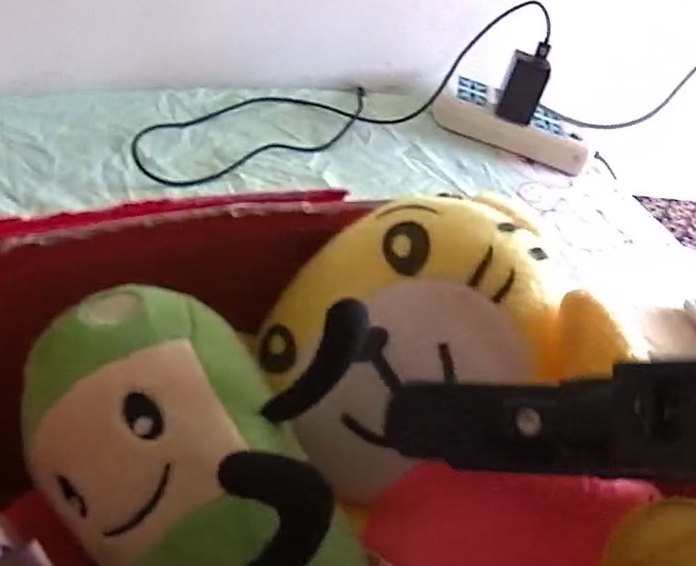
- How far does the camera sit from the surface at (101,204) (cm)? Round it. Say it as you would aloud.
- Forty-four centimetres
- Is the camera closer to the surface at (604,355) than to the surface at (228,529)? (Y/N)
- N
- Tell me how far into the scene the surface at (389,41) sits, measured from the camera. I need it in cm. Round it. Say it as you would aloud.
- Sixty-nine centimetres
- How do the surface at (462,13) and the surface at (487,417) compare, which is closer to the camera?
- The surface at (487,417)
- From the camera's point of view, is the surface at (159,411) more than 30 centimetres away? (Y/N)
- N
- What is the true 3D distance from the surface at (487,417) to the surface at (159,411) (cm)? Round it. Say it as you would aloud.
- Eight centimetres
- Kindly provide the distance between the surface at (604,355) and the surface at (101,204). I need it in cm. Round it. Say it as you would aloud.
- Thirty-five centimetres
